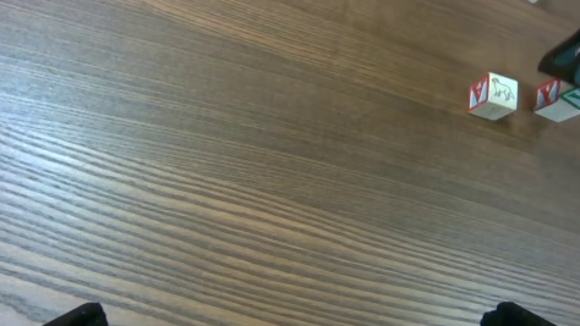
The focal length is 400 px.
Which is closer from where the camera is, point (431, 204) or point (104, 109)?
point (104, 109)

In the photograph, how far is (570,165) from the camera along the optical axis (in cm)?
38.4

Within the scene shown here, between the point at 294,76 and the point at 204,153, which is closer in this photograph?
the point at 204,153

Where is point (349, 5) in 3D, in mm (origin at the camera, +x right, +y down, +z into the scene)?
(55, -145, 372)

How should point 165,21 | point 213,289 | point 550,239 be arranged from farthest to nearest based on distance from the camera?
1. point 550,239
2. point 165,21
3. point 213,289

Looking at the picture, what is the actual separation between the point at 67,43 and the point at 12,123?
0.07 m

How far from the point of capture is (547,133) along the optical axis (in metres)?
0.39

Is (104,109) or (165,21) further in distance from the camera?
(165,21)

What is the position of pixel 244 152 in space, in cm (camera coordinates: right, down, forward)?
(-3.6, -0.8, 31.5)

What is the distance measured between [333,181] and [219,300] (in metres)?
0.13

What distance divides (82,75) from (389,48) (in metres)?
0.26

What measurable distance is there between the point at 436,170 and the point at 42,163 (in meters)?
0.31

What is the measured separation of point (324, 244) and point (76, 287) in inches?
7.02

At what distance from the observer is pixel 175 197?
295mm

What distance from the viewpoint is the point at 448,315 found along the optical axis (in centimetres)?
31.8

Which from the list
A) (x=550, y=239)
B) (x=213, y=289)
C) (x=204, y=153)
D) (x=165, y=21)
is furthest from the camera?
(x=550, y=239)

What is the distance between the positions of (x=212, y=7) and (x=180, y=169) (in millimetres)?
141

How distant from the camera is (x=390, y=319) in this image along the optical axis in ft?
1.01

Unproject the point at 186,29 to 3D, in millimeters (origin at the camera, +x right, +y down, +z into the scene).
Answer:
(-84, -108, 331)

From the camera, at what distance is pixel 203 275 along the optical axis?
0.29 m

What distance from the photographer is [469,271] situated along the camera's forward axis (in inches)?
13.05

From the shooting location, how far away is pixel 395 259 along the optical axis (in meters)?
0.32

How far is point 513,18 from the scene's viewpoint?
16.30 inches
